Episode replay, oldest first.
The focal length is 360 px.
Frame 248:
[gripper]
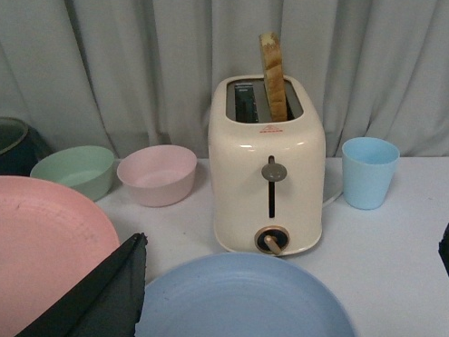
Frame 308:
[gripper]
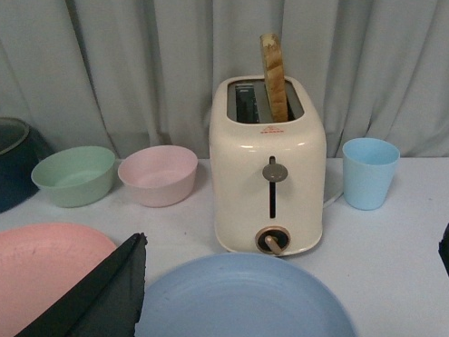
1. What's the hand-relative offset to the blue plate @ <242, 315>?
1.7 cm to the left, 25.3 cm down and 15.8 cm forward in the hand's frame.
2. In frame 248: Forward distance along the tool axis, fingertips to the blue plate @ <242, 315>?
I'd say 15.7 cm.
